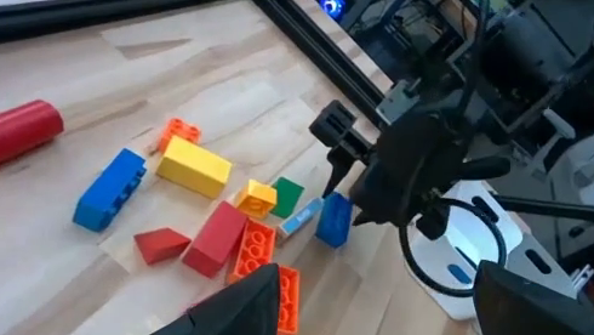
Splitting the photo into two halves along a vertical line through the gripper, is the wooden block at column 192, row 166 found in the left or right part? Left.
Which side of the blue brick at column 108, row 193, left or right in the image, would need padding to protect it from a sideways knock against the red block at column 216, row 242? Right.
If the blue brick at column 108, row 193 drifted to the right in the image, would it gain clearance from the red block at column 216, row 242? No.
